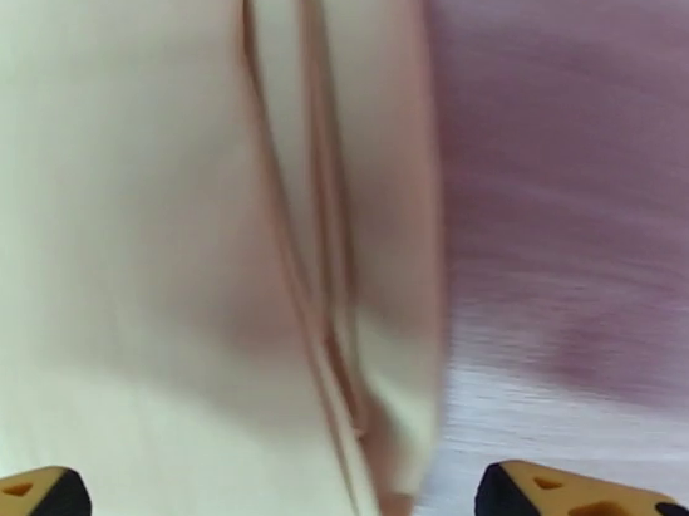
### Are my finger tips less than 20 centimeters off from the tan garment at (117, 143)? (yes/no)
yes

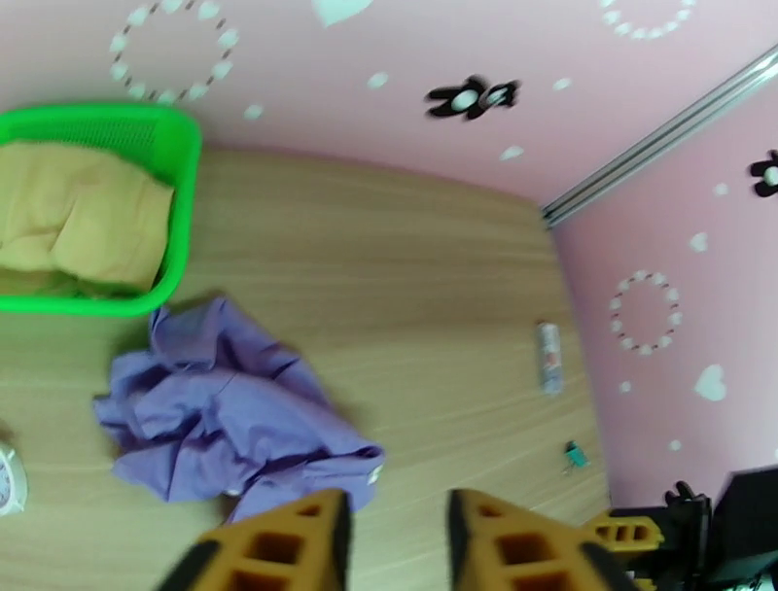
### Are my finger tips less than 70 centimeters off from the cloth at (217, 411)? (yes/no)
yes

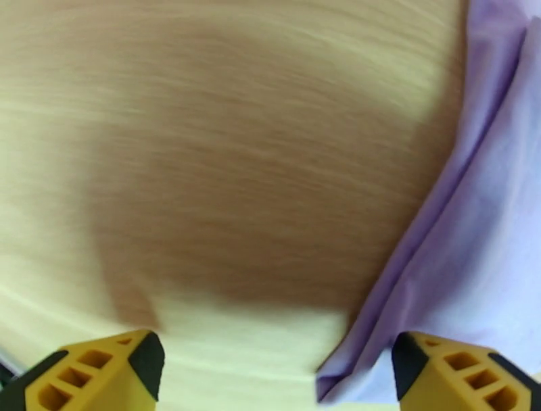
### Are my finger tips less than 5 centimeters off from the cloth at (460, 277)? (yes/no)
no

